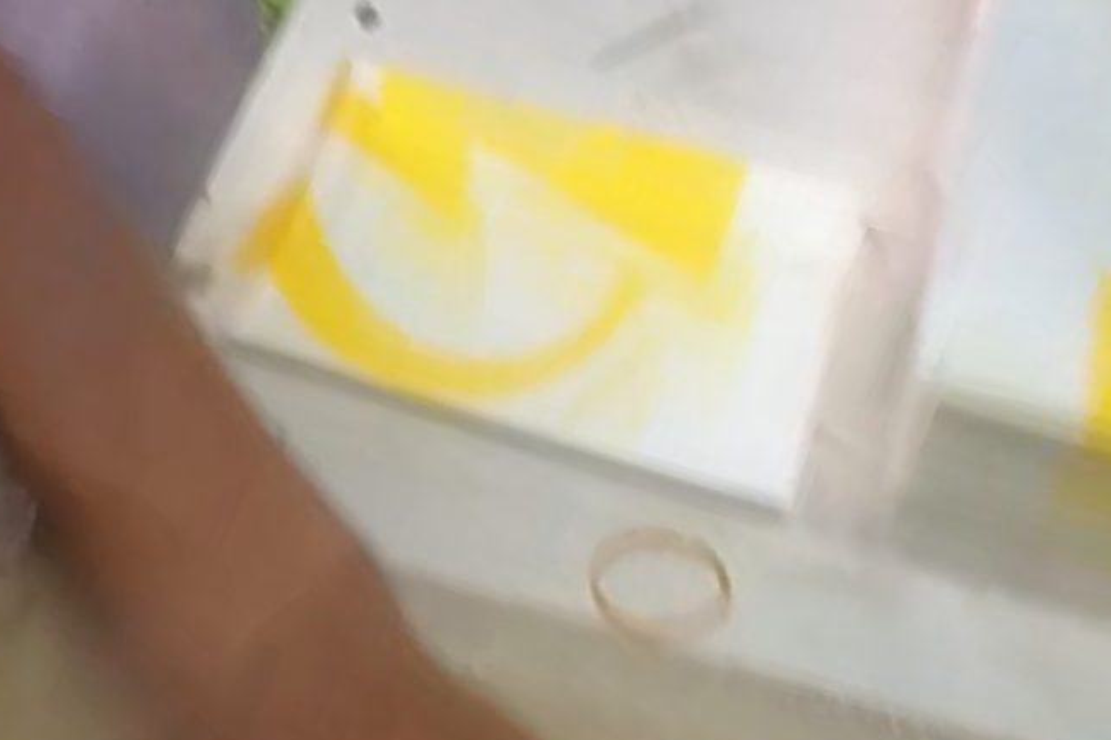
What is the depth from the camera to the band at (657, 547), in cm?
33.7
